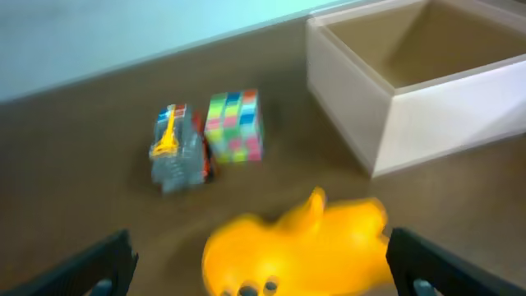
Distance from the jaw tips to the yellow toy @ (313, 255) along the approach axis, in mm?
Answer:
Around 66 mm forward.
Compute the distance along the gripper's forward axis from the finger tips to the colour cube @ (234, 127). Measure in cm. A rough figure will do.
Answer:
Around 20 cm forward.
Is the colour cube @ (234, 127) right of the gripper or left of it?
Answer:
Confirmed: left.
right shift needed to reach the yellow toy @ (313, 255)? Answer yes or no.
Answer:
yes
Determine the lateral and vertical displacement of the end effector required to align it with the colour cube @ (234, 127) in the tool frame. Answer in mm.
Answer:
Move 31 mm left and 33 mm down.
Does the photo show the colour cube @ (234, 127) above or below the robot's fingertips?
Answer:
In the photo, the colour cube @ (234, 127) is above the robot's fingertips.
